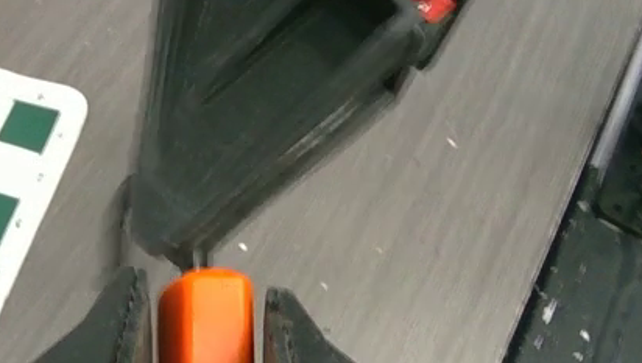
The surface at (457, 140) vs the surface at (292, 264): is the first one nearer the camera? Return a boolean. false
Work out how far the surface at (3, 234) is from the surface at (292, 264). (in cm) Roughly is fine. ~20 centimeters
Quick one: depth of the surface at (345, 323), in cm? Roughly is fine. ~46 centimeters
How far does the camera sit from the surface at (435, 111), in cm? Roughly is fine. ~55 centimeters
